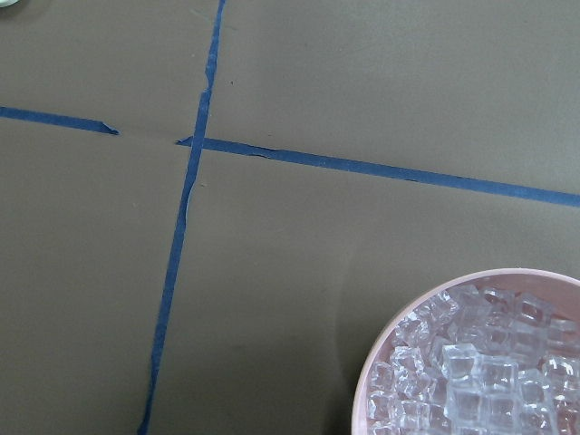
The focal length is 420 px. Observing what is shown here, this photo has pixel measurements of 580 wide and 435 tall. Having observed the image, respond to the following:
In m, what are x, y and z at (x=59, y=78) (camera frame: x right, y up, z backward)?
(-0.216, 0.128, -0.389)

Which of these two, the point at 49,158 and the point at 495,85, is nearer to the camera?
the point at 495,85

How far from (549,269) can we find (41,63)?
49.0 centimetres

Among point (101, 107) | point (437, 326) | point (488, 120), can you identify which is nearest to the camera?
point (437, 326)

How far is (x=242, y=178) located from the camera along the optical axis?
0.372 m

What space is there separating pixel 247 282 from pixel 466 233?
0.630ft

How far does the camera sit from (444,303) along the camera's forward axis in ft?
0.977

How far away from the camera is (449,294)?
0.978ft

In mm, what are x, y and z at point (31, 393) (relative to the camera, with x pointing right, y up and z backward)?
(-234, -160, -375)

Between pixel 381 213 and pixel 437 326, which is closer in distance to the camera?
pixel 437 326

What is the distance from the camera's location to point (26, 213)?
15.14 inches

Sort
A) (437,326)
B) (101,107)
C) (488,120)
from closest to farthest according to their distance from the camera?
(437,326) → (488,120) → (101,107)

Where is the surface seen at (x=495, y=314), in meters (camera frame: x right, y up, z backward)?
(0.147, -0.071, -0.301)

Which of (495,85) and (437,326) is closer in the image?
(437,326)

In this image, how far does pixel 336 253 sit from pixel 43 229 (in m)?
0.267

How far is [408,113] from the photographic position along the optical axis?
36.5cm

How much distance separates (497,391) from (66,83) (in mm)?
442

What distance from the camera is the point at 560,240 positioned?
0.350 meters

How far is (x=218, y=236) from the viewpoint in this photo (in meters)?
0.370

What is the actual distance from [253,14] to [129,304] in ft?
0.933

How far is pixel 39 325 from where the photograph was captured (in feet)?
1.240

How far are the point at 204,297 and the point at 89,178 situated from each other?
0.151 meters

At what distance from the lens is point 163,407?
366mm
